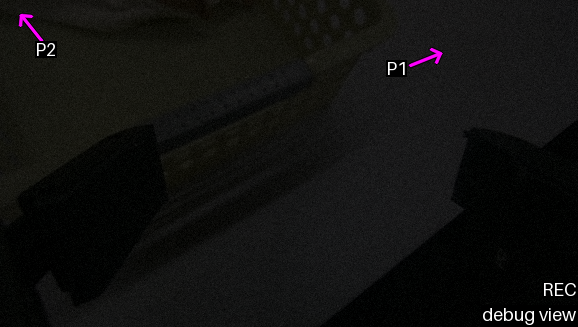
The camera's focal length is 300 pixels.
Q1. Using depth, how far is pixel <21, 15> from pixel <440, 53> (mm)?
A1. 331 mm

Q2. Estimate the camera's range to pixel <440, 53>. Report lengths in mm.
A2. 265 mm

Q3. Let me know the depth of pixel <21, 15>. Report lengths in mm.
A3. 206 mm

